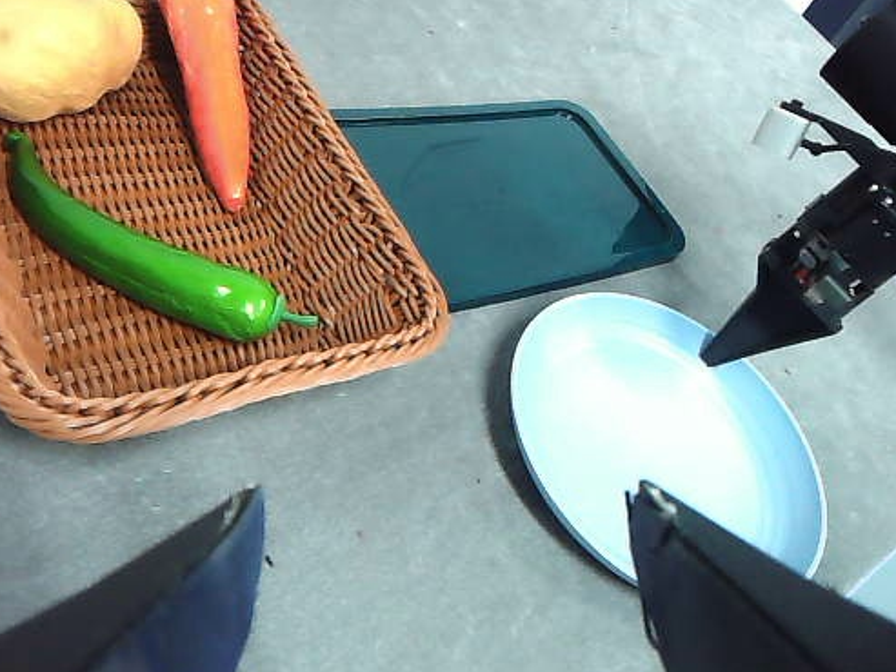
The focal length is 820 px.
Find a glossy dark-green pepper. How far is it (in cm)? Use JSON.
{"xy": [144, 264], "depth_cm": 36.0}
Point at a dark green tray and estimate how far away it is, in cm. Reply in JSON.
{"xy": [509, 197], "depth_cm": 56.2}
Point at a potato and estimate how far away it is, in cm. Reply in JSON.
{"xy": [46, 46], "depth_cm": 38.5}
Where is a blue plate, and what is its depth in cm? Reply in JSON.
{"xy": [653, 454], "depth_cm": 47.3}
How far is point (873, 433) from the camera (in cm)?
57.2
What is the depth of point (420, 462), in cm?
40.6
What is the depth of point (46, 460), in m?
0.334
